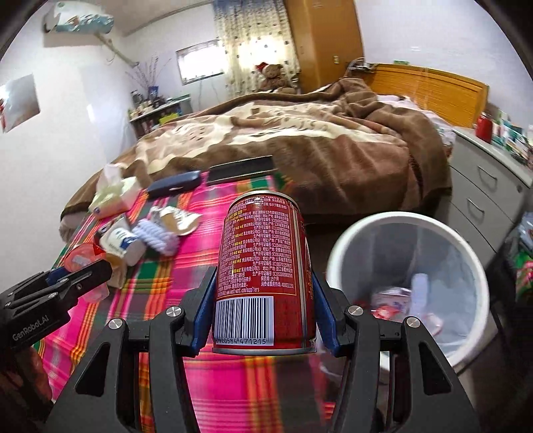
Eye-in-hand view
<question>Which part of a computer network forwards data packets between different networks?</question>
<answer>A router</answer>
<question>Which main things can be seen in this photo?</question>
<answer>A table with a checked cover and assorted items, a bed with a brown blanket, a round white container, a jar-like object with a barcode, drawers and black gripper parts.</answer>
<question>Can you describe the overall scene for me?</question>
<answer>This looks like a bedroom, with a large bed under a brown and cream blanket and a curtained window behind it. In front are a cluttered table with a colourful checked cover and a round white container holding a few items. Black mechanical parts reach into the view from the lower edges.</answer>
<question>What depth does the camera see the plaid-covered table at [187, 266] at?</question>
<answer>It's roughly 270 millimetres from the lens.</answer>
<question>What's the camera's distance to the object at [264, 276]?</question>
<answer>Close to 84 millimetres.</answer>
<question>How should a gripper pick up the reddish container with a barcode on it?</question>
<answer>Grip it gently around its sides and keep it upright, in case it is breakable or could spill.</answer>
